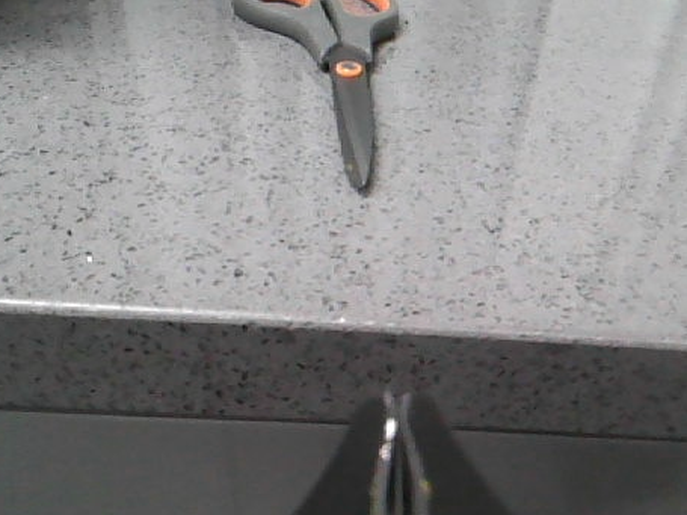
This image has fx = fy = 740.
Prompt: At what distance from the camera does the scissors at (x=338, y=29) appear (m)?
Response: About 0.34 m.

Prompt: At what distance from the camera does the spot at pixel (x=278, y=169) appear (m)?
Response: About 0.26 m.

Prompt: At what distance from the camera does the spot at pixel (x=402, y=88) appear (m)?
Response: About 0.31 m.

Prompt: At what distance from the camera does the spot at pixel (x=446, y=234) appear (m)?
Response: About 0.23 m.

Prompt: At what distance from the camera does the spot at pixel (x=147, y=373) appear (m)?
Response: About 0.21 m.

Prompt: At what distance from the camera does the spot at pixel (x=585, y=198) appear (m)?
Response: About 0.25 m.

